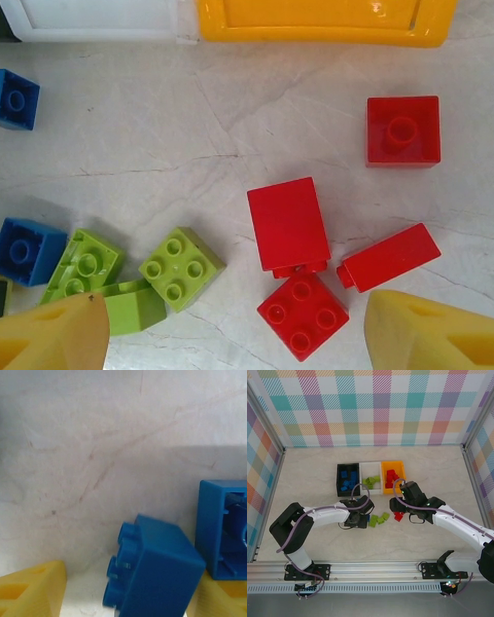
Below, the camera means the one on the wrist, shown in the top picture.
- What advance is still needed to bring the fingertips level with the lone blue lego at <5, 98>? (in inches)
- 6.8 in
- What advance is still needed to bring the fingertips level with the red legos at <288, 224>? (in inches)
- 3.4 in
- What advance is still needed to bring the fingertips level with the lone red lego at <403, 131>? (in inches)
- 4.4 in
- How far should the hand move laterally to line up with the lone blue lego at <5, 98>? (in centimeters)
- 14.1 cm to the left
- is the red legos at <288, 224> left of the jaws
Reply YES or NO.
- NO
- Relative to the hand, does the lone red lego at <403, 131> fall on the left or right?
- Right
